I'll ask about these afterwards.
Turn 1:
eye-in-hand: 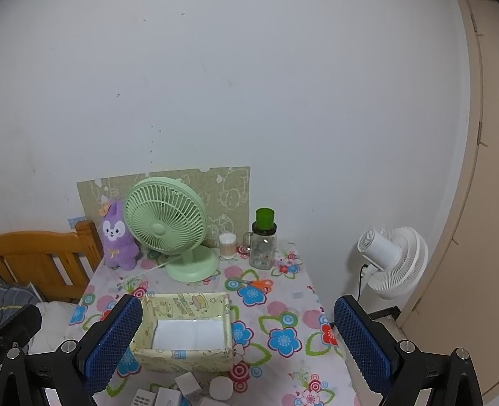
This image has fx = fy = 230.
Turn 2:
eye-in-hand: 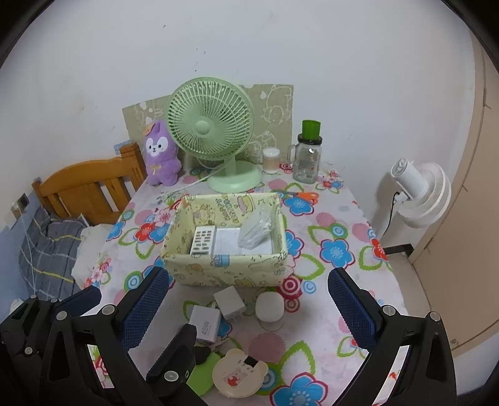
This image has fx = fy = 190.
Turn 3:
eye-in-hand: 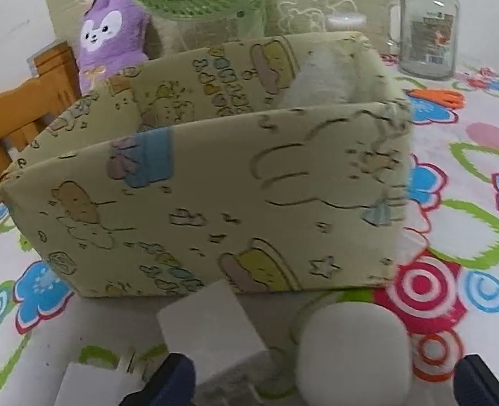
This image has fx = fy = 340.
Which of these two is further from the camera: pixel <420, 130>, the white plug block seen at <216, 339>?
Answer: Pixel <420, 130>.
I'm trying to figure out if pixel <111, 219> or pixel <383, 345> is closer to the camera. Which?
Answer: Pixel <383, 345>.
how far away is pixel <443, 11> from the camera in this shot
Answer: Approx. 32.4 centimeters.
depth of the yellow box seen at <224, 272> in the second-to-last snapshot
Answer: Approx. 28.8 centimeters.
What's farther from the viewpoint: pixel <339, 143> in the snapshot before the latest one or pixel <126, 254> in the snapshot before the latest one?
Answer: Pixel <339, 143> in the snapshot before the latest one.
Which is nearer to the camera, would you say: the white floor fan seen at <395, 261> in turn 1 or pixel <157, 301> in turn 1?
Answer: Pixel <157, 301> in turn 1.
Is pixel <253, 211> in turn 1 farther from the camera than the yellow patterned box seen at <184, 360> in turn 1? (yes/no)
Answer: Yes.
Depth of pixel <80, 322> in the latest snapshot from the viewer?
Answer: Approx. 19.0 centimeters.
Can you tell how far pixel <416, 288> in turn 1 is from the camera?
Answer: Approx. 106.7 centimeters.
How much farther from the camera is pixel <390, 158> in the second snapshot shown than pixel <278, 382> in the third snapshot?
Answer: 51.1 centimeters.
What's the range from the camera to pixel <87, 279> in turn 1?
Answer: Approx. 77.5 centimeters.
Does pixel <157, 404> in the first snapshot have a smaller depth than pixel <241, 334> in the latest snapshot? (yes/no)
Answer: No.
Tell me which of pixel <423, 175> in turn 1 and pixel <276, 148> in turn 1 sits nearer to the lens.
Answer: Pixel <276, 148> in turn 1.
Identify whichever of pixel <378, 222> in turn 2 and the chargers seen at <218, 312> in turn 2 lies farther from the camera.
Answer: Pixel <378, 222> in turn 2.
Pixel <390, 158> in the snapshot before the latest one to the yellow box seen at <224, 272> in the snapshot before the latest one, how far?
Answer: Approx. 82.1 centimeters.
